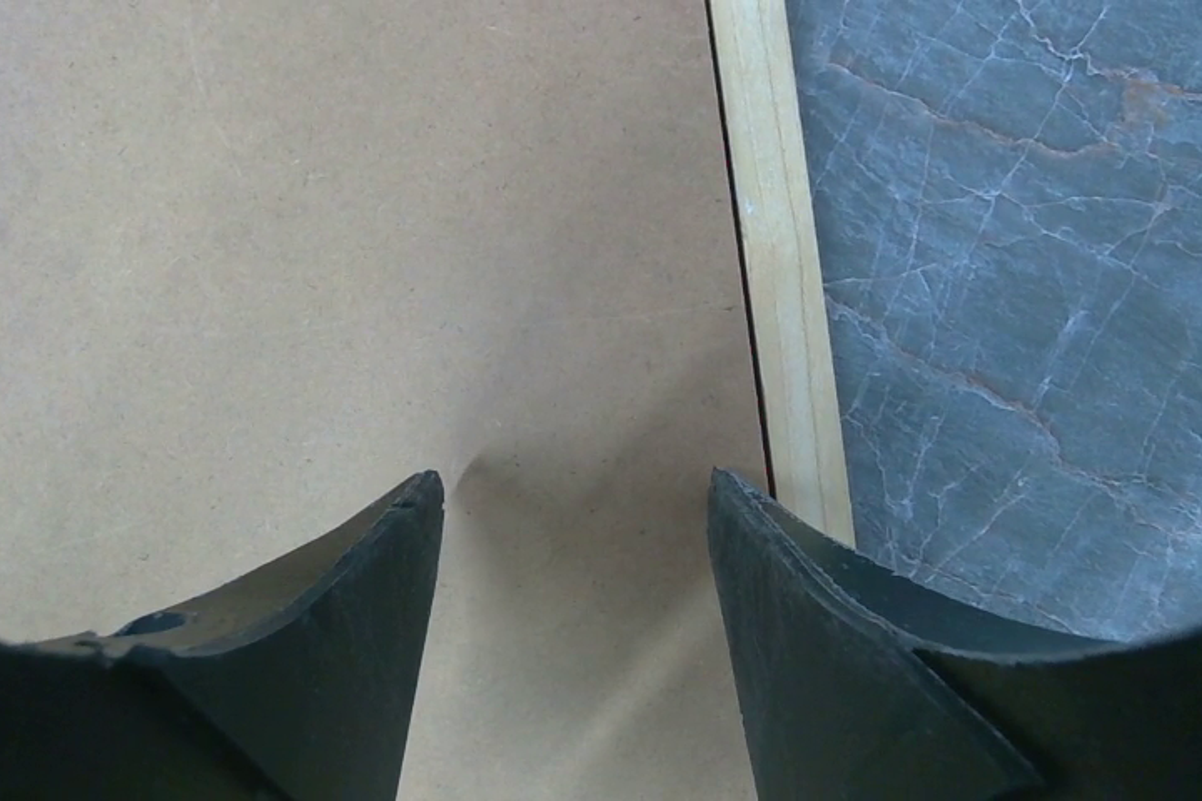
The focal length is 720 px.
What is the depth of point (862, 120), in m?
0.160
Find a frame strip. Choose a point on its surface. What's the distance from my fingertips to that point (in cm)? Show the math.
Where the fingertips would meet: at (573, 486), depth ≈ 14.9 cm
Frame strip: at (785, 301), depth ≈ 16.3 cm
Forward = object depth − fingertip depth = 16.3 − 14.9 = 1.4 cm
Right of the fingertips ≈ 4.8 cm
Down from the fingertips ≈ -4.0 cm
Straight-line distance = √(forward² + right² + down²) = √(1.4² + 4.8² + (-4.0)²) = 6.4 cm
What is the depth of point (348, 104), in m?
0.164
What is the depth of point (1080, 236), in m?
0.156
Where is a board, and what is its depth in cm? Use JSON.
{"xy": [292, 251], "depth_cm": 16.7}
